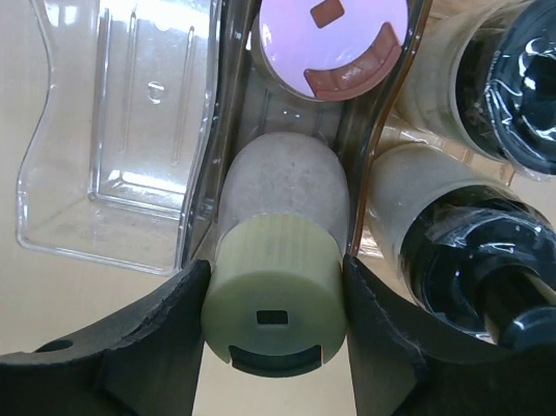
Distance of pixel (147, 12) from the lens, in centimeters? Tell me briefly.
About 22.6 centimetres from the camera.
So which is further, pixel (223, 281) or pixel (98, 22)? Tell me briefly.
Farther: pixel (98, 22)
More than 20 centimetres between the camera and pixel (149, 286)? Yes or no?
yes
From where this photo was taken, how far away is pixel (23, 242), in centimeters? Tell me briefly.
It's roughly 27.0 centimetres from the lens.
